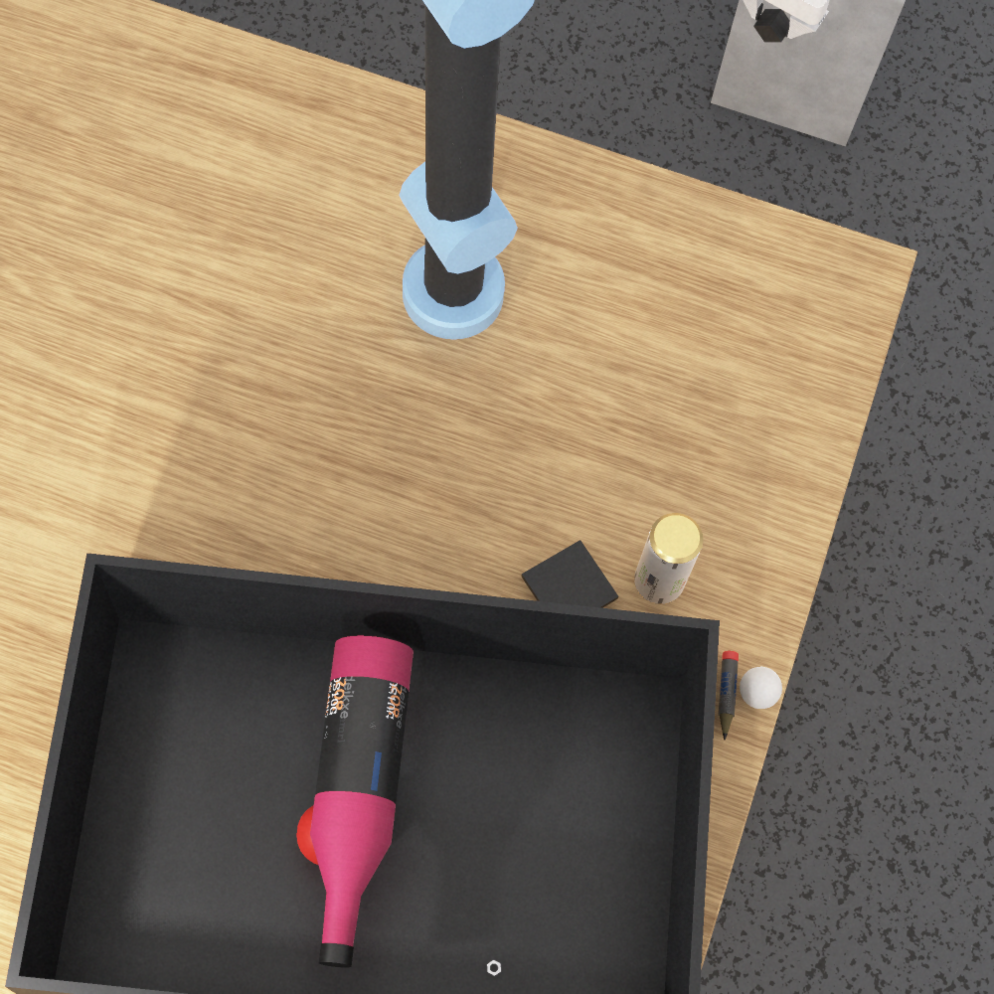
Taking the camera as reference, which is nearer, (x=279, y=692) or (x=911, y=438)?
(x=279, y=692)

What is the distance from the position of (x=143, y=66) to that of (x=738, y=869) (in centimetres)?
128.8

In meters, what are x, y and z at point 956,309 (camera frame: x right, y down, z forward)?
(0.700, -0.285, 2.855)

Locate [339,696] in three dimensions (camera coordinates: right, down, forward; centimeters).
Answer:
(-14.8, 18.8, 176.6)

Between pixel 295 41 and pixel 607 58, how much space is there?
0.497 metres

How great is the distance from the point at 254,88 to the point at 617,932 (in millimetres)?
1035

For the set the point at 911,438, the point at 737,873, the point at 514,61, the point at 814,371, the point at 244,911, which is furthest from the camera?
the point at 514,61

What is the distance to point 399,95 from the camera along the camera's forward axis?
2170 mm

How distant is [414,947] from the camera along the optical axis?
1810mm

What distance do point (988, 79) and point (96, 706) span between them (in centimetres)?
188.0

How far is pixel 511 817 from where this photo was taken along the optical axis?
6.108 feet

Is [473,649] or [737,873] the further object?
[737,873]

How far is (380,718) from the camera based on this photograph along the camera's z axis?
5.750 ft

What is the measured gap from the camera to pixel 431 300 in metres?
2.034

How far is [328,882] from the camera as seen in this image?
1718mm

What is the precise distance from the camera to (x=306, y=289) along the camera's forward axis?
81.52 inches

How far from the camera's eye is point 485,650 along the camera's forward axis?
1898mm
